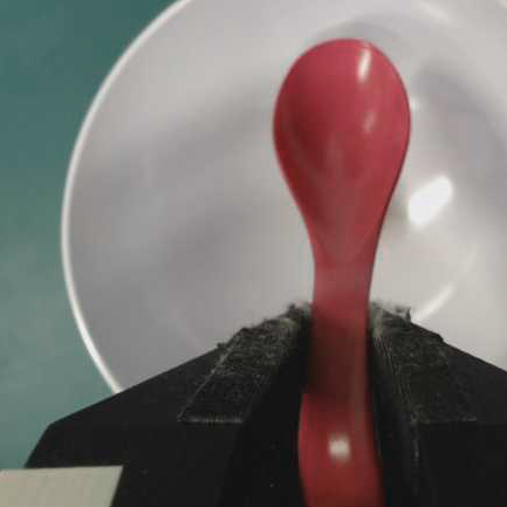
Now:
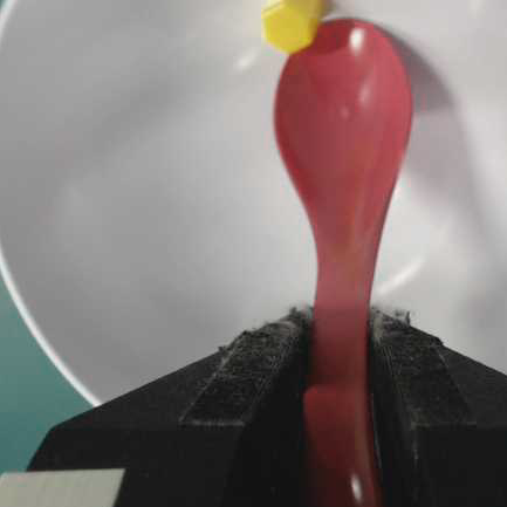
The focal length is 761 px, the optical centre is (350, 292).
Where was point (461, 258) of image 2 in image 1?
[466, 336]
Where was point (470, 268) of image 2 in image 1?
[473, 343]
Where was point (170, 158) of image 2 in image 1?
[214, 241]
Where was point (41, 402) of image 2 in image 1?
hidden
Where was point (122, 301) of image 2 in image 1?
[153, 349]
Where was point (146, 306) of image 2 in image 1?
[174, 359]
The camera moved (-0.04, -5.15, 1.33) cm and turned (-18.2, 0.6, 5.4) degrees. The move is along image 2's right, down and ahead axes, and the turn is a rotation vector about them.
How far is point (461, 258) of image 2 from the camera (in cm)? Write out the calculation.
In image 1: (466, 336)
Lens distortion: small
Without the rotation = (466, 336) rotated by (18.2, -0.6, -5.4) degrees = (454, 79)
Disparity in y = 79 - 258 = -179 px
Pixels from centre = 79 - 292 = -213 px
Depth = (focal length * move down - pixels from centre * move ahead) / disparity = (761 * (-5.15) - (-213) * 1.33) / (-179) = (-3919.15 - (-283.29)) / (-179) = -3635.86 / (-179) = 20.3 cm
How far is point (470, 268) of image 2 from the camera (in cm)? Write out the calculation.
In image 1: (473, 343)
Lens distortion: small
Without the rotation = (473, 343) rotated by (18.2, -0.6, -5.4) degrees = (461, 86)
Disparity in y = 86 - 268 = -182 px
Pixels from centre = 86 - 292 = -206 px
Depth = (focal length * move down - pixels from centre * move ahead) / disparity = (761 * (-5.15) - (-206) * 1.33) / (-182) = (-3919.15 - (-273.98)) / (-182) = -3645.17 / (-182) = 20.0 cm
